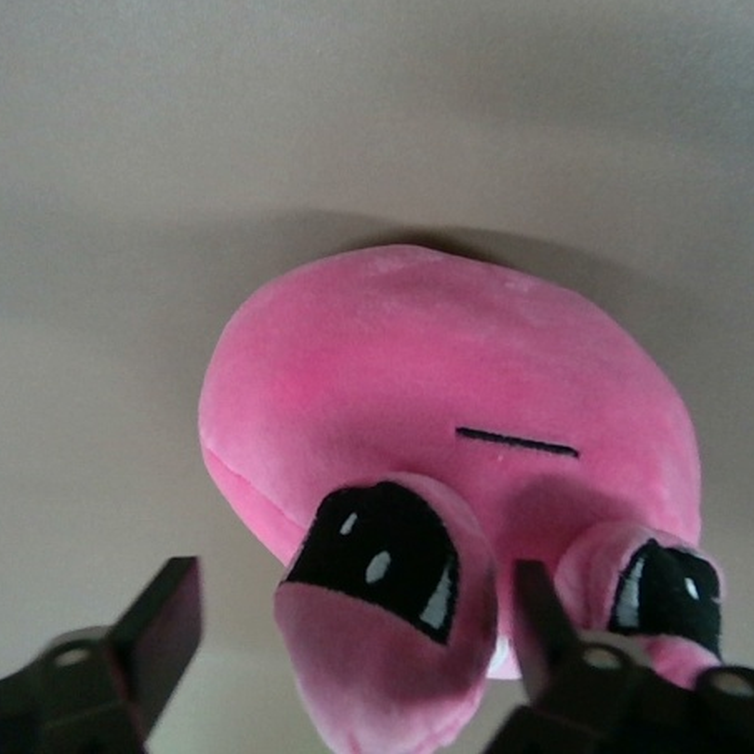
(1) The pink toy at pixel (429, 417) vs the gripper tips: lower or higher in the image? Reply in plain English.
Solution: The pink toy at pixel (429, 417) is higher in the image.
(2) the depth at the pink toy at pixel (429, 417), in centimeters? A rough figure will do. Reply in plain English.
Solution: In camera coordinates, the pink toy has a depth of 17 cm.
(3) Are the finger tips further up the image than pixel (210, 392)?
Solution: No.
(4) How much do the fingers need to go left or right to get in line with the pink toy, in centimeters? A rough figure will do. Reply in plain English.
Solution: The sideways correction needed to align the end effector with the pink toy is 2 cm to the right.
